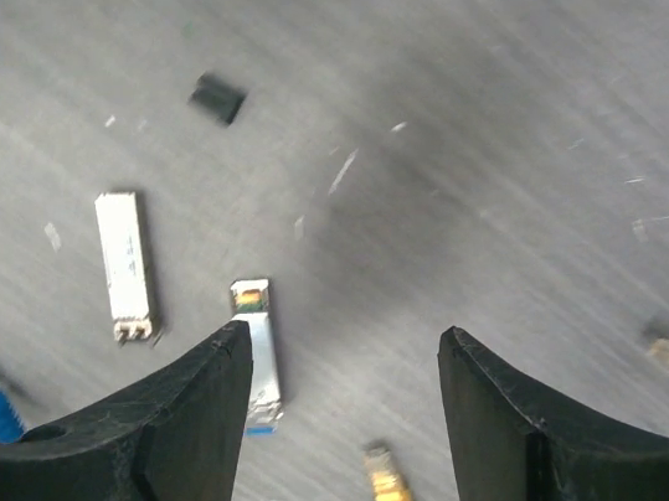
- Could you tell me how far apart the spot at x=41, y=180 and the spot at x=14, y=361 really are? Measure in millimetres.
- 78 millimetres
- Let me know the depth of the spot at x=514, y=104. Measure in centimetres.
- 18 centimetres
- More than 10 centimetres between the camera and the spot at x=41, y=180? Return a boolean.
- true
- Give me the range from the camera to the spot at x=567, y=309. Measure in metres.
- 0.20 metres
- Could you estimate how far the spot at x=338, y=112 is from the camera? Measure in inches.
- 7 inches
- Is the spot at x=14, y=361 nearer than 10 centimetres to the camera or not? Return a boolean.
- false
